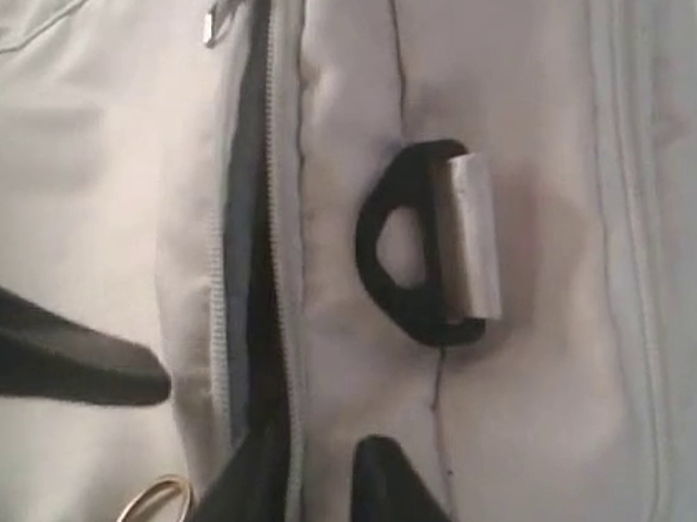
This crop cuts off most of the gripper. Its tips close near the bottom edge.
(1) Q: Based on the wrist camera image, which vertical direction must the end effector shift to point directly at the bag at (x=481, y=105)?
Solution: up
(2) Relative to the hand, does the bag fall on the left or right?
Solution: right
